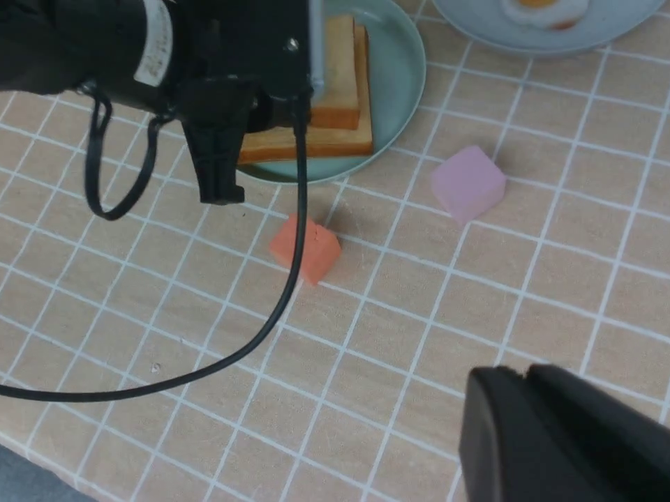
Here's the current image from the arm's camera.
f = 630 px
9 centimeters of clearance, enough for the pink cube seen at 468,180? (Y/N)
Y
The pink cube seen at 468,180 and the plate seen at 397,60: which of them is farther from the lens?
plate
